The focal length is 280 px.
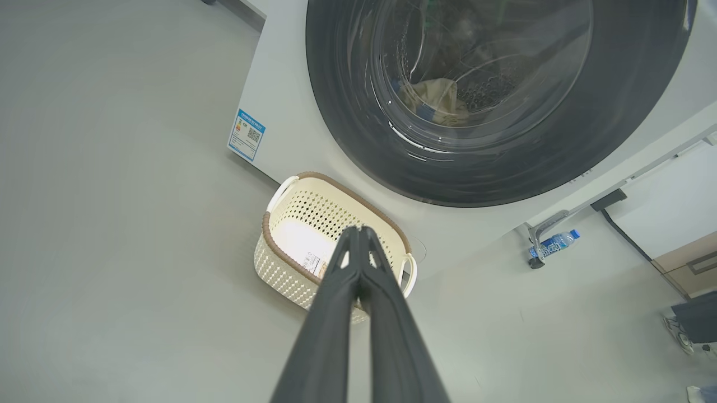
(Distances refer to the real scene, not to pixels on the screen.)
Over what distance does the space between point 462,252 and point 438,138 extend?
0.263 m

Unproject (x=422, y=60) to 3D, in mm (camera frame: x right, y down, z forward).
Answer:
(105, -223, 452)

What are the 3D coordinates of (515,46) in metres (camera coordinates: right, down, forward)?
(0.230, -0.217, 0.393)

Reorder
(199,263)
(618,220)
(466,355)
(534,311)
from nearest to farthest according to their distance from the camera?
1. (199,263)
2. (466,355)
3. (534,311)
4. (618,220)

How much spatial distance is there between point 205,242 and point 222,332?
16.3 cm

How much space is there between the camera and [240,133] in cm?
58.4

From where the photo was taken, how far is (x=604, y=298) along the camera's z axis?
4.567 ft

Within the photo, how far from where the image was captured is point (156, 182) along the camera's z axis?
0.512 meters

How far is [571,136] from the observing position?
38.4 cm

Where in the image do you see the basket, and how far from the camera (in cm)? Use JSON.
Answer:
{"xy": [279, 269], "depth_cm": 42.9}

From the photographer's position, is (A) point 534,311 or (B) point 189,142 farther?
(A) point 534,311

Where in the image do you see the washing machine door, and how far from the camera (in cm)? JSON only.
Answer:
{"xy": [347, 122], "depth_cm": 46.6}

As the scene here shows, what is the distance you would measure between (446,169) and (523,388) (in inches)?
25.88

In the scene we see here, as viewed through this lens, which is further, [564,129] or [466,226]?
[466,226]

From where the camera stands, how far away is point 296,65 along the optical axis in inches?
18.27

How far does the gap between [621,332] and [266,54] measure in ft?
6.140

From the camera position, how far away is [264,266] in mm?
448

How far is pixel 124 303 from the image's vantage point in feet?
1.245

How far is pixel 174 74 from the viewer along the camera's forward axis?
0.705 metres
